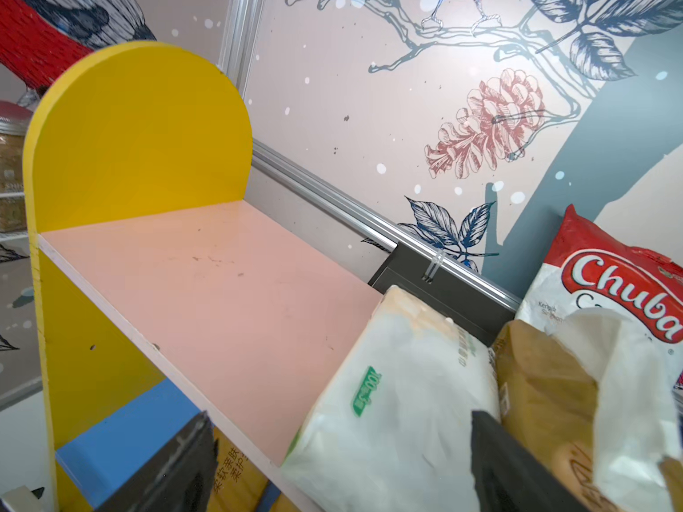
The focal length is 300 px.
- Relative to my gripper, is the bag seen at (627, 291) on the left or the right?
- right
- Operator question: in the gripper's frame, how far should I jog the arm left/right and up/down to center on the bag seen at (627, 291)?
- right by 33.1 cm; down by 10.1 cm
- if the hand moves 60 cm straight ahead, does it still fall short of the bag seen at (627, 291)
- no
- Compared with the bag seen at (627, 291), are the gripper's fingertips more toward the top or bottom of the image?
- bottom
